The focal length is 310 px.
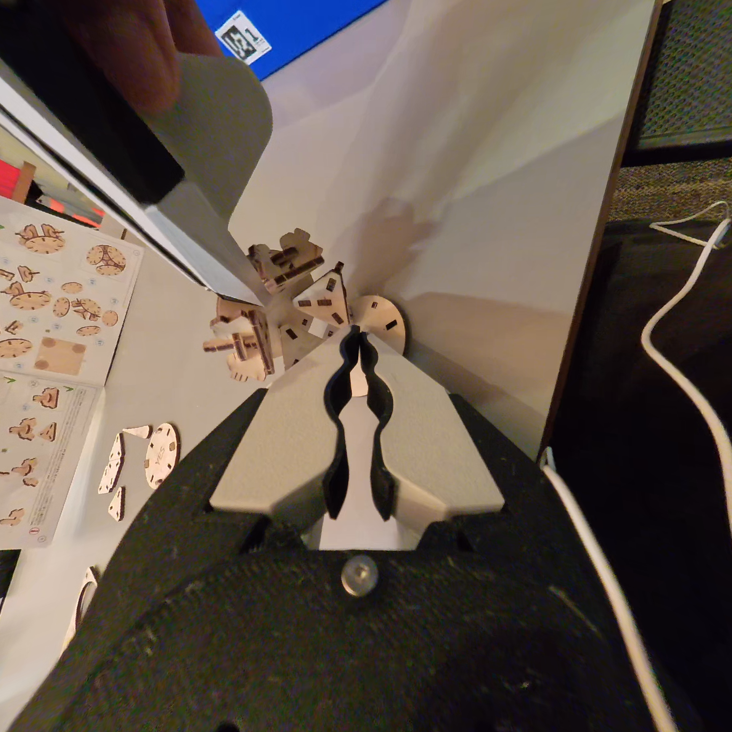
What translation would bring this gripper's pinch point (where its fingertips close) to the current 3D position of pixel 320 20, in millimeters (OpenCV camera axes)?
(-34, -242, 76)

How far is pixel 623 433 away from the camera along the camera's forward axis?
0.318ft

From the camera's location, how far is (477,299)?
132 mm

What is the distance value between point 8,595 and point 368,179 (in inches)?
27.59

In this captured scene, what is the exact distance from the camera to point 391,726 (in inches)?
1.45

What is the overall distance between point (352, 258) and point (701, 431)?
0.161m

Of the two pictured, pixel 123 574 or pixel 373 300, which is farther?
pixel 373 300

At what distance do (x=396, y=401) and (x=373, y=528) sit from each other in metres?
0.077

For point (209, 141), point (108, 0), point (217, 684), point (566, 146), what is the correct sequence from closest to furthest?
point (217, 684) < point (108, 0) < point (209, 141) < point (566, 146)

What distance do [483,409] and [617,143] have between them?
0.361 feet

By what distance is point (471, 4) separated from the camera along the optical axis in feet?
0.545

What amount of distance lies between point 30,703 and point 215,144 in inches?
4.93

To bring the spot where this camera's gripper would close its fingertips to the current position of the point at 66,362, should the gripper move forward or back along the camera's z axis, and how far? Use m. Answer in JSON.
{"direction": "forward", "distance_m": 0.201}

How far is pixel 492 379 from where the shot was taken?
0.122m

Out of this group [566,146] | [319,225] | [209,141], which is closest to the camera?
[209,141]

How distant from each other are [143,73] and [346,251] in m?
0.120

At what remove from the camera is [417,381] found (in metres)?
0.102

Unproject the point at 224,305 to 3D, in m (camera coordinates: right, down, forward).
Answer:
(-0.059, -0.025, 0.127)

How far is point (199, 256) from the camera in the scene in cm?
10.0

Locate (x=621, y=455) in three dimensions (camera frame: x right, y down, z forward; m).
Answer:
(0.080, 0.028, 0.096)

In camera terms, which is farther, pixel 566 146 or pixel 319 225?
pixel 319 225

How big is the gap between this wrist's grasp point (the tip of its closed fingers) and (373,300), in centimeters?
2.1

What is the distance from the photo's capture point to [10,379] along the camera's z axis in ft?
1.079

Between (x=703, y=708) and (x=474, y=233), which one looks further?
(x=474, y=233)

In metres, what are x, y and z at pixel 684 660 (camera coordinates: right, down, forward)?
(0.083, 0.076, 0.080)

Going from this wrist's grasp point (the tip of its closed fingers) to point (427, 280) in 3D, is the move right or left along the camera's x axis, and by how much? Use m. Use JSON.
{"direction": "right", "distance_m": 0.030}

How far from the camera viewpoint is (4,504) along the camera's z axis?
0.319 meters
